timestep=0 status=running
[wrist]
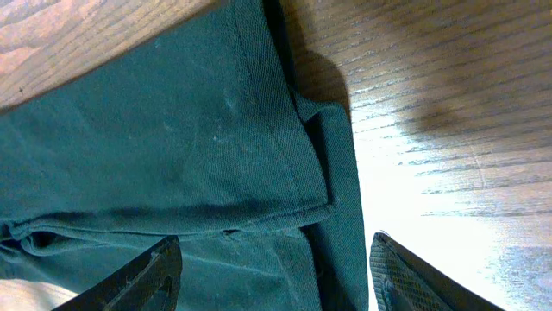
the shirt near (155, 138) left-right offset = 0.08 metres left
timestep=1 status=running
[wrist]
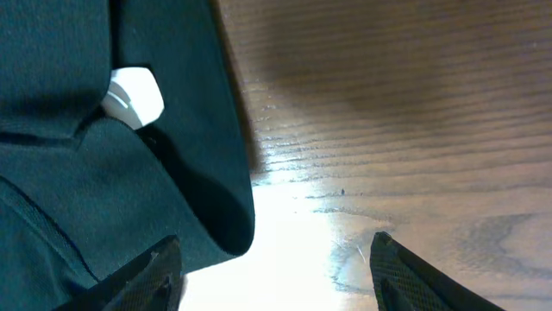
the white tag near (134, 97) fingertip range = 0.12 metres
